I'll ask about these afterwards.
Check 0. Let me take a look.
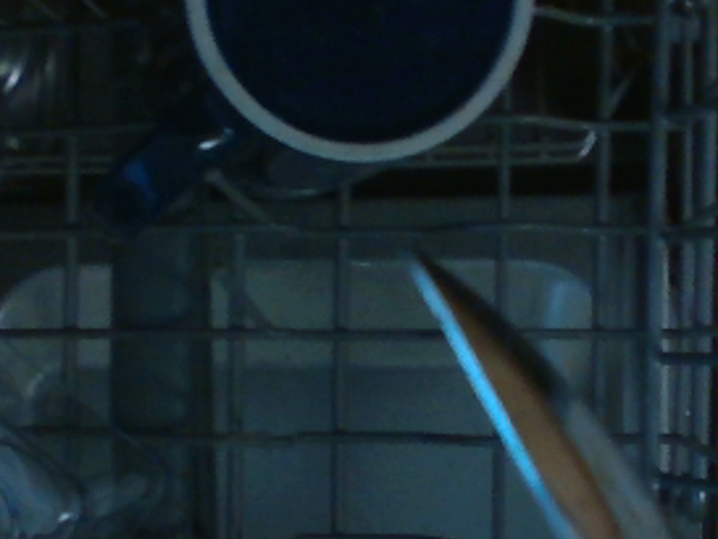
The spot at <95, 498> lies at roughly 46 centimeters from the camera.
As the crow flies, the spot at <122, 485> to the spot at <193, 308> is 6 centimeters.
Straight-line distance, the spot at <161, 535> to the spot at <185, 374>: 5 centimeters.
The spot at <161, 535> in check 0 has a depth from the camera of 48 centimeters.
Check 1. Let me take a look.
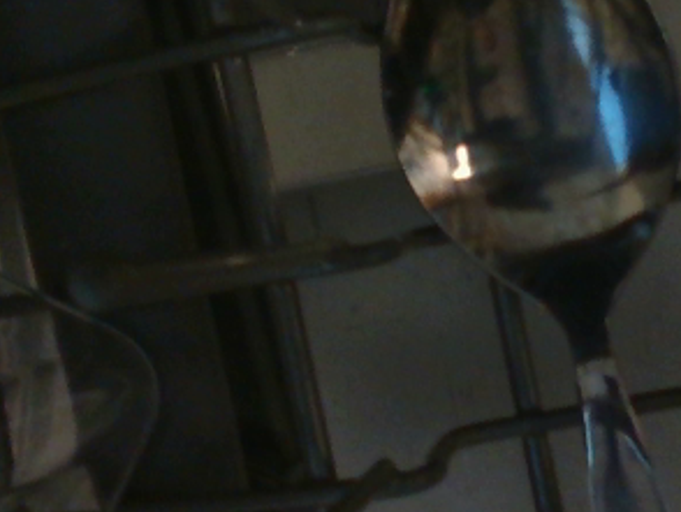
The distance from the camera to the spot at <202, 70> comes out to 21 centimeters.
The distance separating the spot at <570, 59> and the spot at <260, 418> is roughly 8 centimeters.
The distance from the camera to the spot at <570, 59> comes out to 19 centimeters.
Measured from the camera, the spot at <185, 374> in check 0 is 48 centimeters away.
